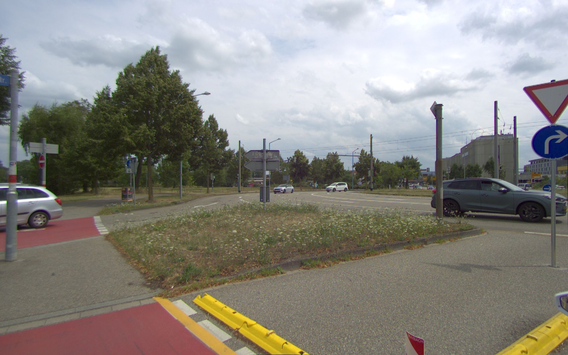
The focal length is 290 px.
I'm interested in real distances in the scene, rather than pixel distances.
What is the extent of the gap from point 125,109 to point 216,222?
1945 centimetres

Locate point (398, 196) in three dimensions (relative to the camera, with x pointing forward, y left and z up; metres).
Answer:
(23.78, -9.14, -1.32)

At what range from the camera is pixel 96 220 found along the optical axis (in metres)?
11.6

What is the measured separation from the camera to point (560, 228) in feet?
29.0

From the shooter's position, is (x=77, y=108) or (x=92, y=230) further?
(x=77, y=108)

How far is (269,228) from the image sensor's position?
8.24 m

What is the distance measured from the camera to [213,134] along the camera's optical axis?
138ft

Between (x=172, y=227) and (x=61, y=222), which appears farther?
(x=61, y=222)

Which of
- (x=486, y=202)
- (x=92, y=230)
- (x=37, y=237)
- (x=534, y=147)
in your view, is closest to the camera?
(x=534, y=147)

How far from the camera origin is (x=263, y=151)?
1434cm

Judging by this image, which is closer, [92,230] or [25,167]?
[92,230]

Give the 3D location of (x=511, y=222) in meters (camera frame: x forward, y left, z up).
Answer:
(10.00, -7.73, -1.42)

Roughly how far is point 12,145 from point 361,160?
7398cm

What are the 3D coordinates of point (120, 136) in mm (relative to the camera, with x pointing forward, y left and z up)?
(19278, 10958, 2716)

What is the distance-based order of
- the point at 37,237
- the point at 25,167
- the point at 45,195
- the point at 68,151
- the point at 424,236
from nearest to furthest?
the point at 424,236 → the point at 37,237 → the point at 45,195 → the point at 68,151 → the point at 25,167

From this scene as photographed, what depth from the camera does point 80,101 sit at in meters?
43.8

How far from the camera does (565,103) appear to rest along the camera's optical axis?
5.36 metres

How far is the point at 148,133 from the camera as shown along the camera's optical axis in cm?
2042

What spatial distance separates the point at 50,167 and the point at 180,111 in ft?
78.3

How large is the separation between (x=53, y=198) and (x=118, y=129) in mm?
10924

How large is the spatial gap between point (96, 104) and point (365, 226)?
2036cm

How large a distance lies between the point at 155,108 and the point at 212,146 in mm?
18054

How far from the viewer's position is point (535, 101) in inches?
212
